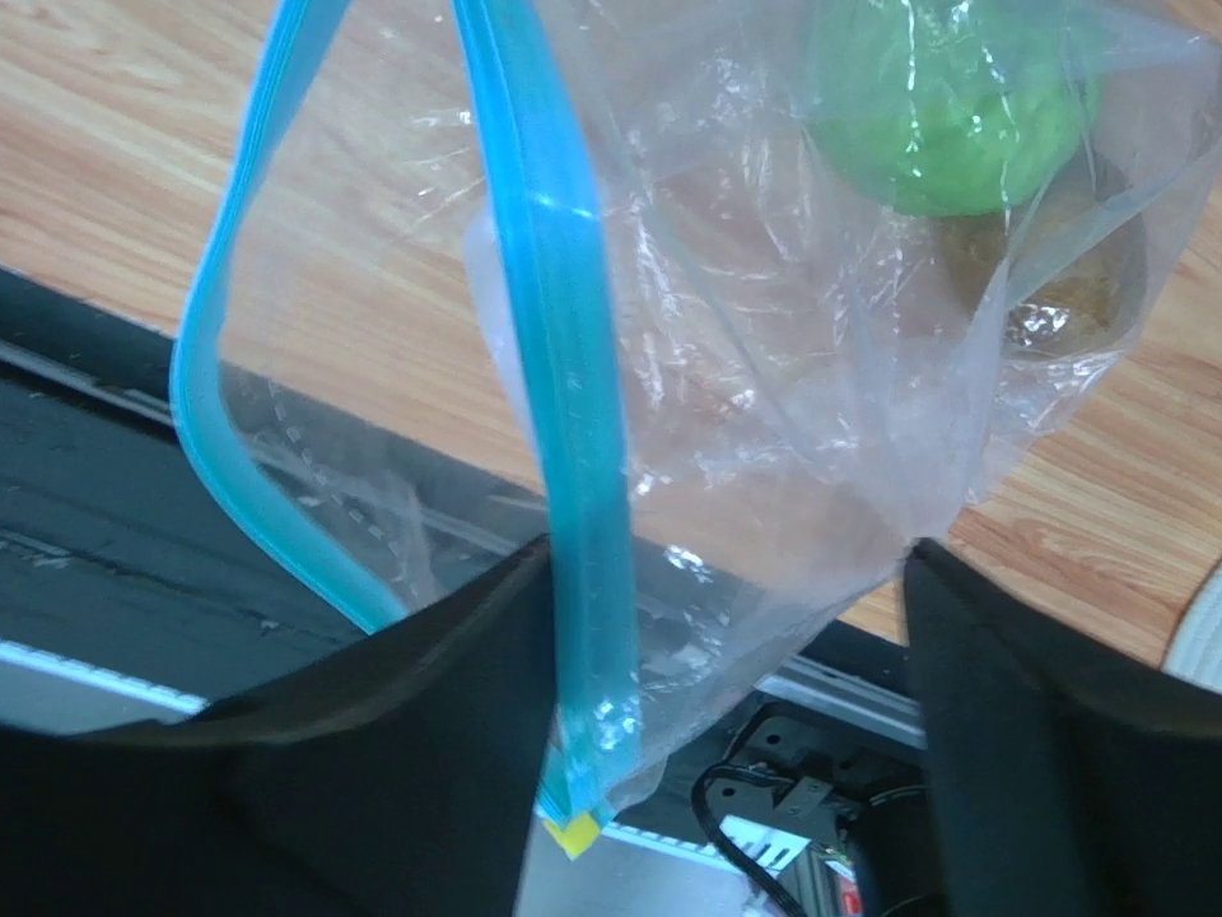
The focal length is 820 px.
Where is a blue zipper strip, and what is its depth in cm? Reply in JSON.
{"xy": [544, 287], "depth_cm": 11.0}
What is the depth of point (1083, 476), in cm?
32.5
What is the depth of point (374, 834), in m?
0.072
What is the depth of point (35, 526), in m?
0.299
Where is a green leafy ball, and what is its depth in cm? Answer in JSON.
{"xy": [943, 97], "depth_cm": 23.9}
